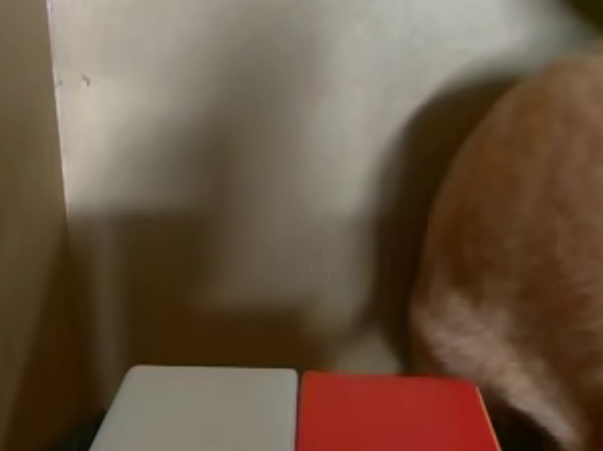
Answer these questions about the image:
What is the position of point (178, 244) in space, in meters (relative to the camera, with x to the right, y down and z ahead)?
(-0.031, 0.005, 0.166)

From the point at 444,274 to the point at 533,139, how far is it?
33mm

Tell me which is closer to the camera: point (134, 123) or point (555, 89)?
point (555, 89)

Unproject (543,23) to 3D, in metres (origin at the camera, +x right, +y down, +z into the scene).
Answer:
(0.058, -0.048, 0.155)

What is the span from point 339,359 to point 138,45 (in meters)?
0.09

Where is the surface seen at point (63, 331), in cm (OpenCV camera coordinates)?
(-5.8, 2.6, 15.9)

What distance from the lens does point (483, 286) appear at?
11.4 cm

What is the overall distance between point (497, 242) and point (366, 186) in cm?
5.7

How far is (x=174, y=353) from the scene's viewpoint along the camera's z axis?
173 mm

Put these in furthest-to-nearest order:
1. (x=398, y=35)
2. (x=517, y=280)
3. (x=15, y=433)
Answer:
(x=398, y=35) → (x=15, y=433) → (x=517, y=280)

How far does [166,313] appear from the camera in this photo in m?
0.17

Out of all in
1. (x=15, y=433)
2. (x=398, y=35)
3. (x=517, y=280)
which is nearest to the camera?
(x=517, y=280)

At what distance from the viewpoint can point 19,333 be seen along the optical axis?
0.13 metres

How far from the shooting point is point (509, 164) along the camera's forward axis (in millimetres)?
112

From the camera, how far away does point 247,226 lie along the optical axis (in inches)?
6.51

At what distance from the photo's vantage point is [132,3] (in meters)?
0.15

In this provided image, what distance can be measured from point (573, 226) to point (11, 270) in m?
0.10

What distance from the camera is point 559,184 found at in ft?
0.32

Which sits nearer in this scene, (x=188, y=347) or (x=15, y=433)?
(x=15, y=433)

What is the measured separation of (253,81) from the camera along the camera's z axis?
0.513 feet

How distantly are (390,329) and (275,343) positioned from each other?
30 millimetres

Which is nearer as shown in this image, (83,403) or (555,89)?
(555,89)

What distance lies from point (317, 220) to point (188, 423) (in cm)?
9.4
